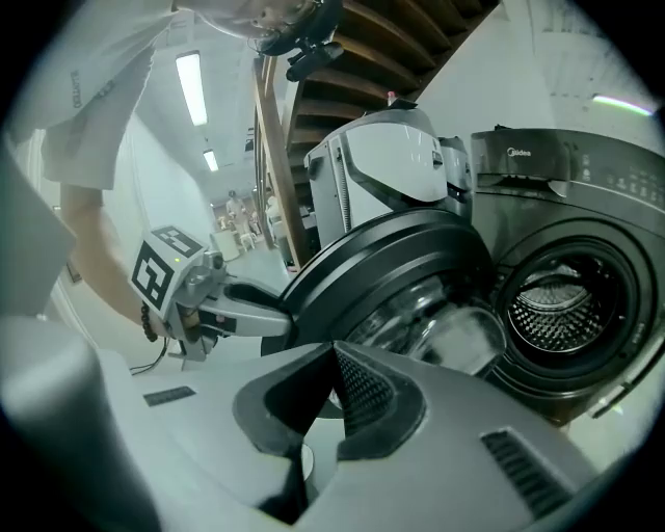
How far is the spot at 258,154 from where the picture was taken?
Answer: Approx. 162.6 cm
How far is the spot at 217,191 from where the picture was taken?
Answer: Approx. 296.1 cm
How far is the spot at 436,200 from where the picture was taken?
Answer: Approx. 56.8 cm
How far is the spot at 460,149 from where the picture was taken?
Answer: Approx. 81.6 cm
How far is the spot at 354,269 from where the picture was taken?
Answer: Approx. 15.9 cm
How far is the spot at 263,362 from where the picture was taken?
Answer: Approx. 7.2 cm
